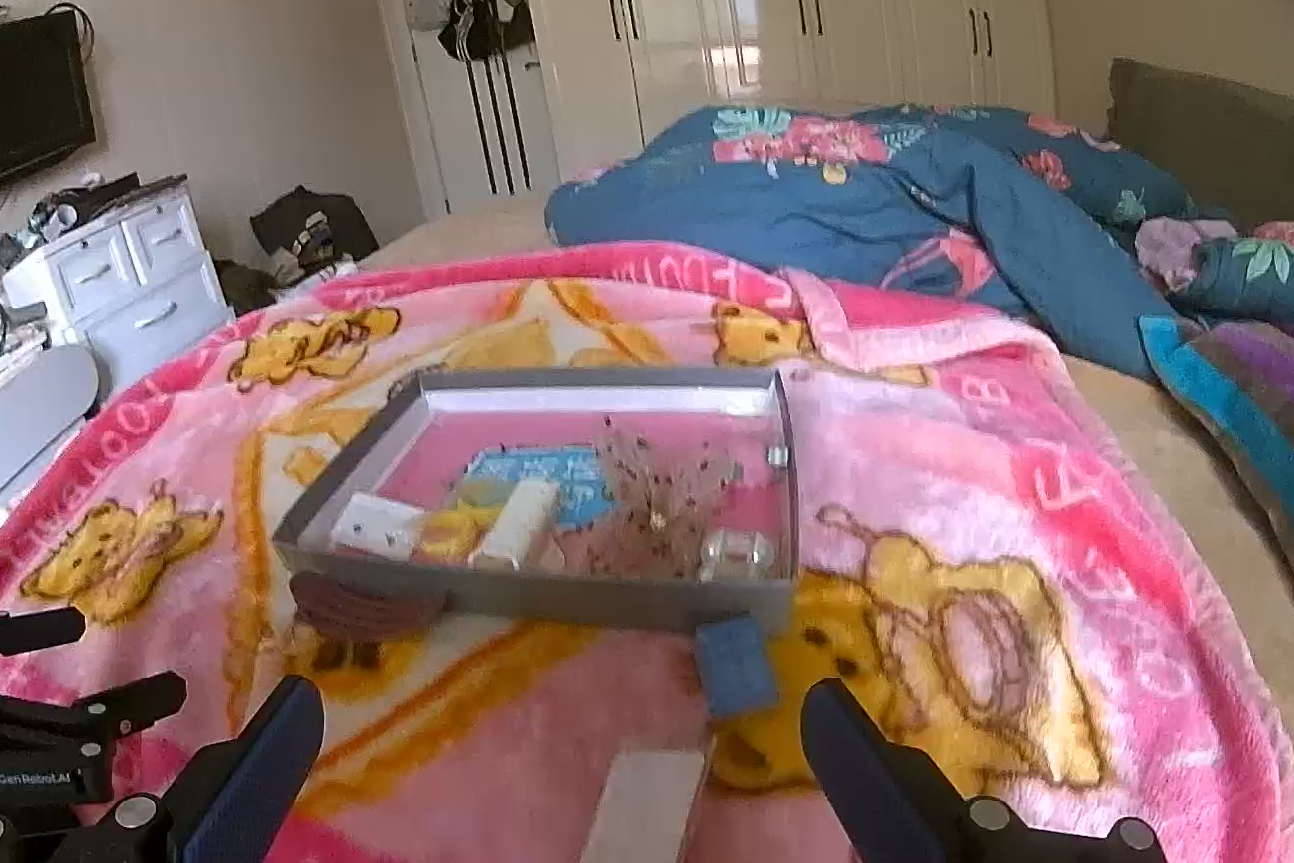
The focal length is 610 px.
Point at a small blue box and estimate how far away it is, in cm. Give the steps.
Position in the image: (734, 665)
Edge pixels: (699, 675), (769, 658)
Apparent size = √((769 - 699)² + (675 - 658)²) = 72 px
Real size ≈ 3.1 cm
Distance = focal length × real size / apparent size = 610 × 3.1 / 72 = 26.3 cm
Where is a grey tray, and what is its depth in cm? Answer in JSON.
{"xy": [529, 602], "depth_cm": 31.2}
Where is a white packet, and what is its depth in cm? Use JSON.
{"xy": [638, 833], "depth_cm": 20.2}
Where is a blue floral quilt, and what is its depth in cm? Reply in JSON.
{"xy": [915, 184], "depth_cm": 51.1}
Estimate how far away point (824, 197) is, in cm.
54.9
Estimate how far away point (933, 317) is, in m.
0.480
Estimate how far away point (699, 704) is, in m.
0.262
